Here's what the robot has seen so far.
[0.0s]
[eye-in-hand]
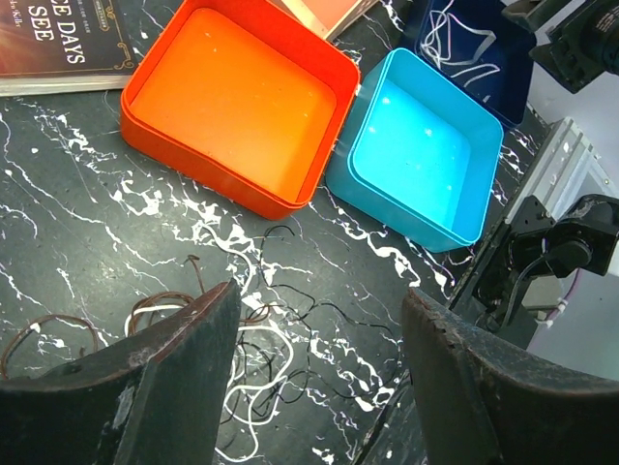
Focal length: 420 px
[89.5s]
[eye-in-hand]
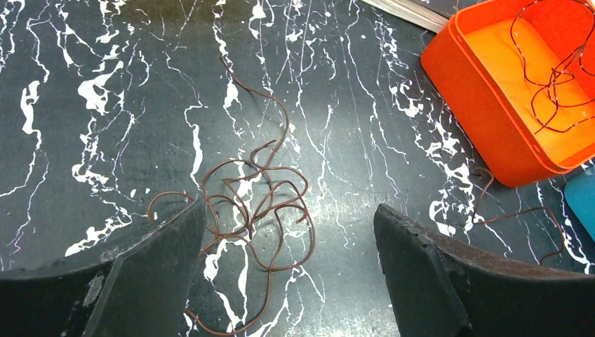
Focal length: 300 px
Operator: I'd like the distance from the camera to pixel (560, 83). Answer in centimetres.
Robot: 35.8 centimeters
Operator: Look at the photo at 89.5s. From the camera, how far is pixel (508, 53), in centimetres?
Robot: 36.8 centimeters
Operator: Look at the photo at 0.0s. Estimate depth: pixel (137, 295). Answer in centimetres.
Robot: 36.9 centimeters
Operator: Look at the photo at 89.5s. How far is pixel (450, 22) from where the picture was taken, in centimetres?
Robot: 29.8 centimeters
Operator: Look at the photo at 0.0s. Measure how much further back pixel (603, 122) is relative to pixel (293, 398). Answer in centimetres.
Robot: 25.0 centimeters
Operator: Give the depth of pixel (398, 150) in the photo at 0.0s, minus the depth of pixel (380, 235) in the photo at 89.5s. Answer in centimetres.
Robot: 38.7 centimeters
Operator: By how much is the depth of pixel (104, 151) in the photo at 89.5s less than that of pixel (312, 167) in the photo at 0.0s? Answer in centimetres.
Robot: 17.8 centimeters
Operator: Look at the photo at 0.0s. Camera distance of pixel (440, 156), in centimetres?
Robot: 55.0 centimeters
